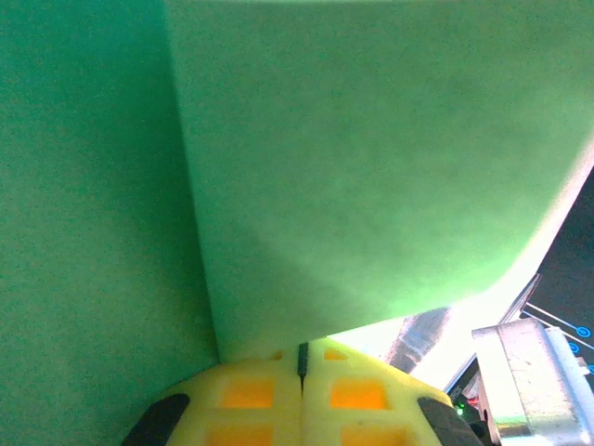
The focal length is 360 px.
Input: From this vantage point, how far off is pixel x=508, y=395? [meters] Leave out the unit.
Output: 0.114
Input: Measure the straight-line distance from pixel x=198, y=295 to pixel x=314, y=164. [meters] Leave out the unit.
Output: 0.030
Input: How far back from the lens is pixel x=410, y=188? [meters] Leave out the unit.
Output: 0.061
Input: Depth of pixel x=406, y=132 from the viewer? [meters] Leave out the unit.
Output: 0.056
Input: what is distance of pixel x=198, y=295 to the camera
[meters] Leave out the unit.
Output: 0.062
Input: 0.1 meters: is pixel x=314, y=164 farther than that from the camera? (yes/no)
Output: no
